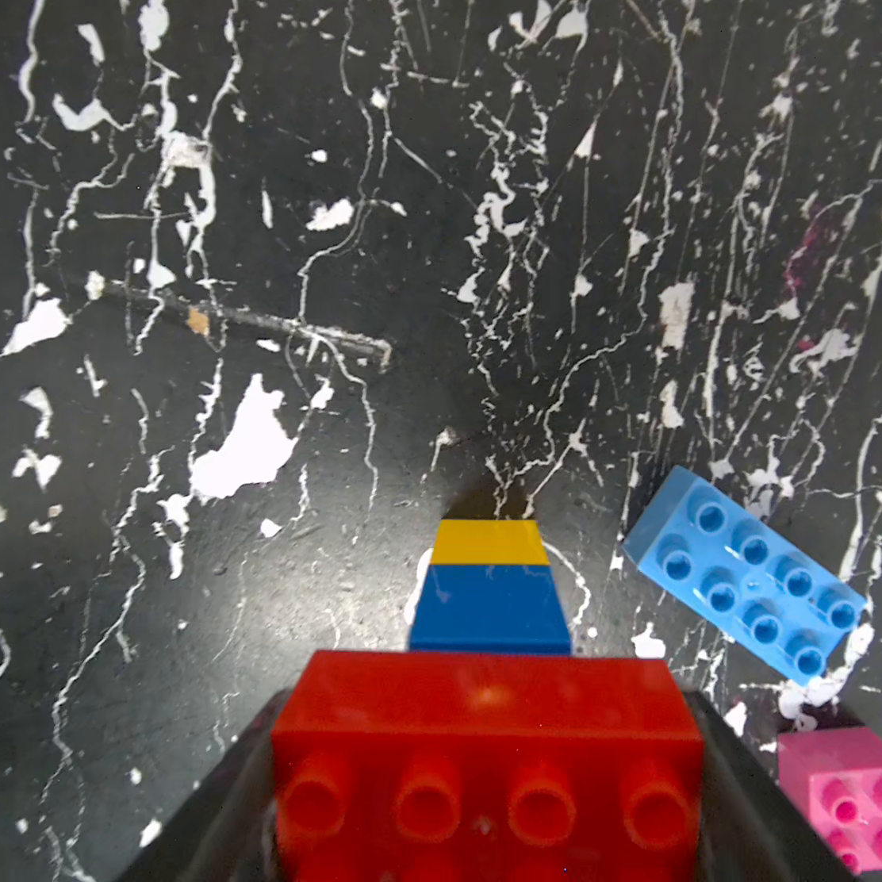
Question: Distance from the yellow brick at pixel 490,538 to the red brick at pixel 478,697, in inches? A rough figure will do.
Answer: My estimate is 3 inches.

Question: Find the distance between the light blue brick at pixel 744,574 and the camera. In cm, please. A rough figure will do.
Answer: Roughly 16 centimetres from the viewpoint.

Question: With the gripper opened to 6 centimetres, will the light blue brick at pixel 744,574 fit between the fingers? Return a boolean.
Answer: True

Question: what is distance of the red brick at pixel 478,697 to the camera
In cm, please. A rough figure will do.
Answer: It's 8 centimetres away.

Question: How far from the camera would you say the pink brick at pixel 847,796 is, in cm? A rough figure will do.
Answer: Maybe 16 centimetres.

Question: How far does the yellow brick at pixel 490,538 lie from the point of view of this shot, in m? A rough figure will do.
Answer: About 0.16 metres from the camera.

